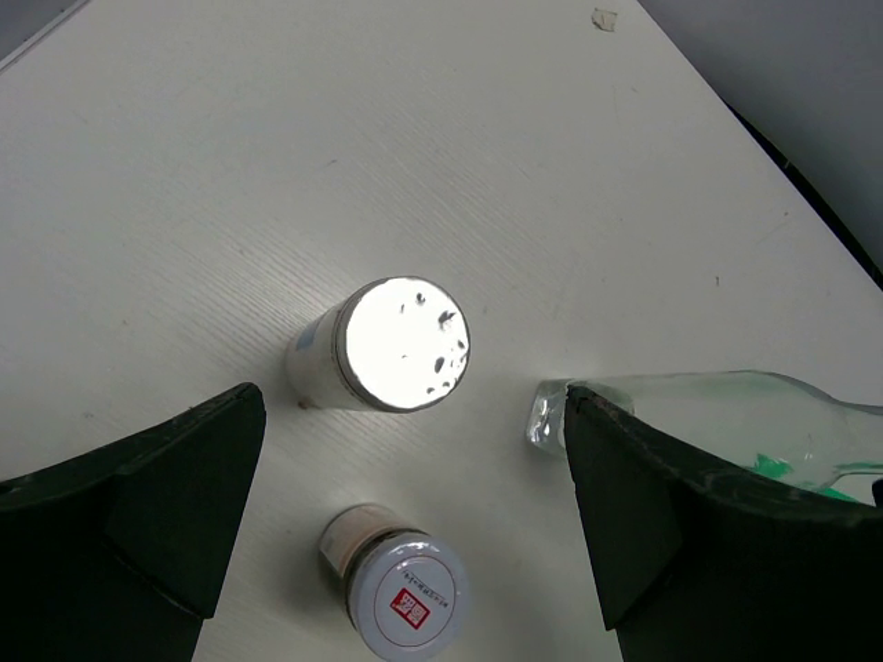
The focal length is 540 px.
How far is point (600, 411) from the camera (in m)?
0.12
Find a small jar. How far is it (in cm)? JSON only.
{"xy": [403, 578], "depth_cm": 26.9}
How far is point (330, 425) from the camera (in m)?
0.36
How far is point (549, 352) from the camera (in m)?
0.43
